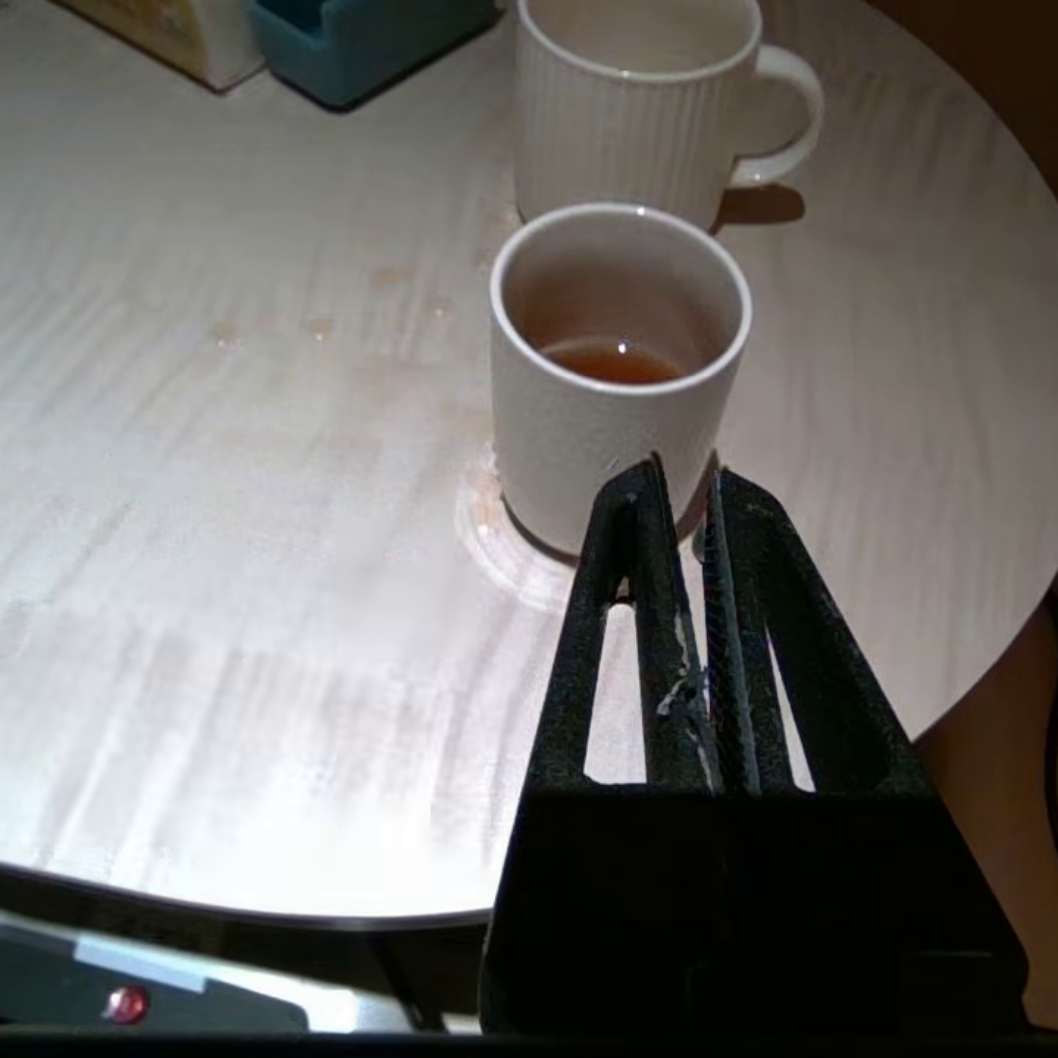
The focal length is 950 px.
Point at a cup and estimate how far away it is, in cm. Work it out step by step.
Location: (589, 149)
Edges: (519, 113), (822, 113)
Span in the image = 822 - 519 = 303 px
True span ~ 12.3 cm
Distance from the camera = focal length * true span / span in the image = 950 * 12.3 / 303 = 38.6 cm
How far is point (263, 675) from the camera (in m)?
0.30
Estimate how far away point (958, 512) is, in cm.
35.4
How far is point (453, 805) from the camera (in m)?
0.29
